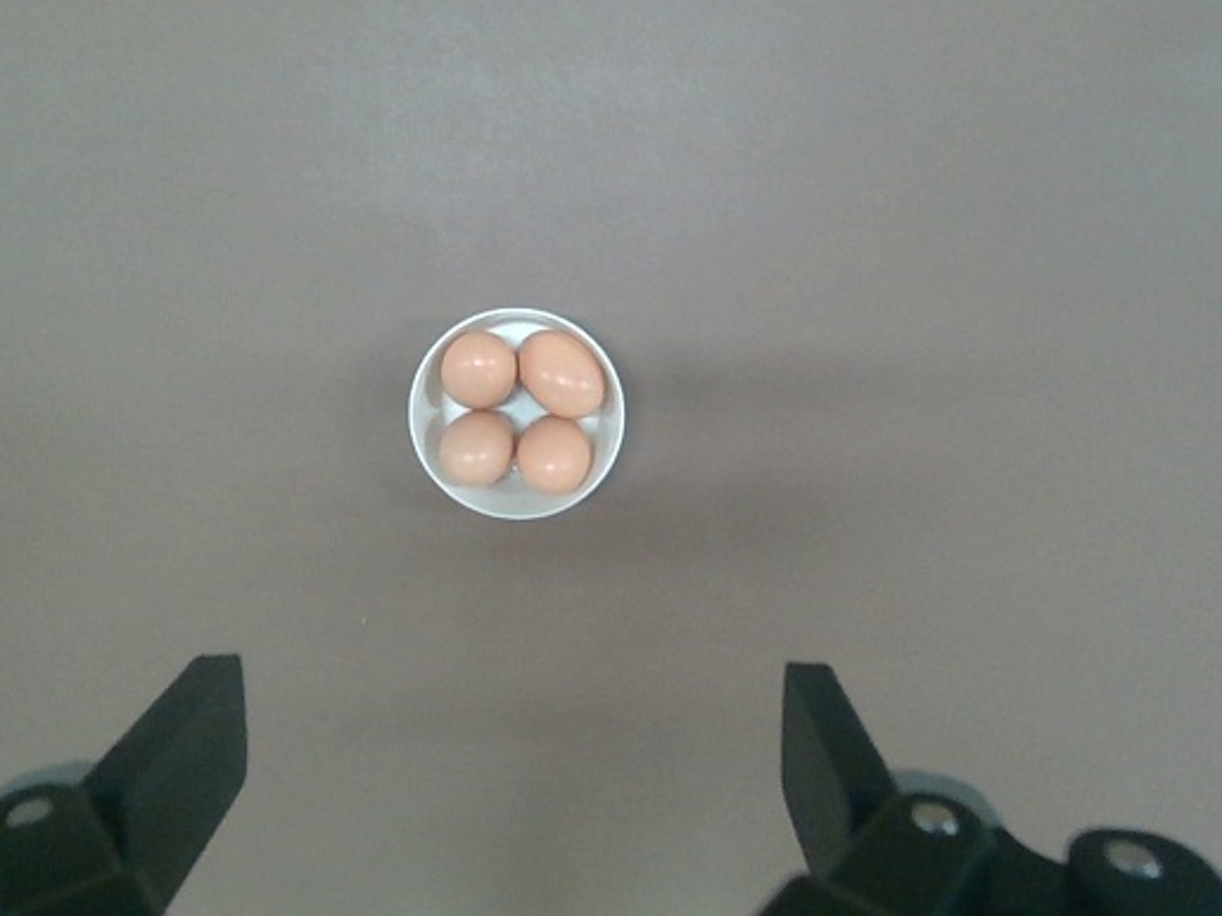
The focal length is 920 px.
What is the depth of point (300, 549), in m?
0.57
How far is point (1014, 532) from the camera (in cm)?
56.8
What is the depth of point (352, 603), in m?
0.57
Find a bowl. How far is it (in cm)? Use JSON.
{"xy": [511, 499], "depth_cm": 52.1}
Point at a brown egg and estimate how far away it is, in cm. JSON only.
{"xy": [558, 369], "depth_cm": 50.7}
